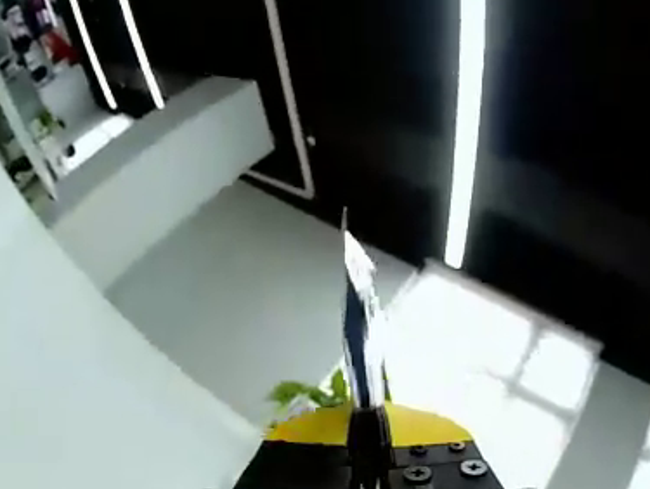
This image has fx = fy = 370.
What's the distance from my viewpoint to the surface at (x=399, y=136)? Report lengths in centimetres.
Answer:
About 253.6 cm from the camera.
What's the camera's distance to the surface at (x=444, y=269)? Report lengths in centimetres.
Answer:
About 301.3 cm.
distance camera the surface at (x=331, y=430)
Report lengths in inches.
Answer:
3.4 in, roughly.
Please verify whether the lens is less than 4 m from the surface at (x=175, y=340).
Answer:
yes
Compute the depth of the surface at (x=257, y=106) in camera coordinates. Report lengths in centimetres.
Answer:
Roughly 301.3 cm from the viewpoint.
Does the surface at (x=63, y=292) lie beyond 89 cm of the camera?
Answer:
no
